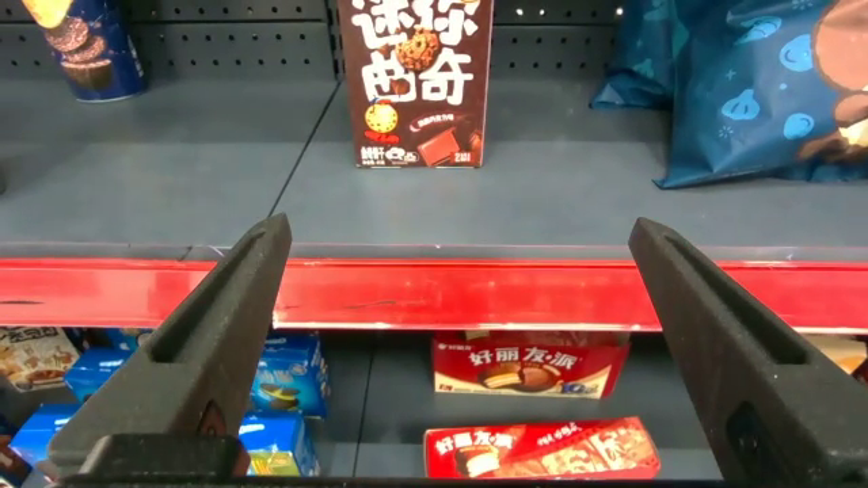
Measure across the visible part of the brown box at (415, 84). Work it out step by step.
Actual span ~ 9.4 cm
Endpoints: (347, 84), (487, 84)
Apparent span = 487 - 347 = 140 px
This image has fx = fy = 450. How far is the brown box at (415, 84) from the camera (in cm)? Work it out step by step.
Distance = focal length * actual span / apparent span = 450 * 9.4 / 140 = 30.2 cm
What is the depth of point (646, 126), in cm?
38.5
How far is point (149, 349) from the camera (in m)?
0.076
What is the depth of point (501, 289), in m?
0.252
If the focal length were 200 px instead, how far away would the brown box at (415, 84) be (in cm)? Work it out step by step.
Distance = focal length * actual span / apparent span = 200 * 9.4 / 140 = 13.4 cm
